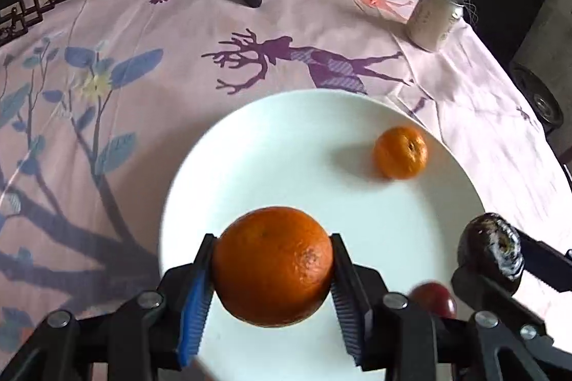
Question: Let's figure out how wide the mandarin at (272, 261) is. Give it in inches.
Answer: That'd be about 1.5 inches.

Question: Depth reading at the mandarin at (272, 261), in inches?
Answer: I'd say 3.6 inches.

Question: From the camera, how far is the plate at (297, 148), in inches?
Answer: The plate at (297, 148) sits about 9.8 inches away.

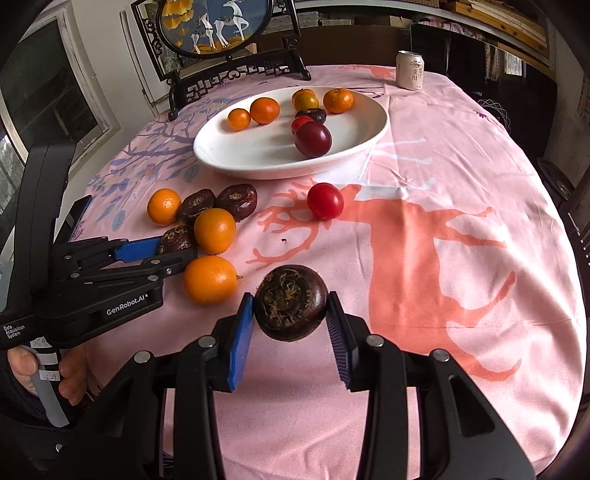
Question: Let's figure out how wide the cherry tomato at (324, 199) is. Give it in inches.
Answer: That'd be about 1.1 inches.

Question: Depth reading at the plate at (261, 152), in inches?
Answer: I'd say 10.3 inches.

Question: From the camera, how far is the cherry tomato at (324, 199), in inches?
Answer: The cherry tomato at (324, 199) sits about 7.0 inches away.

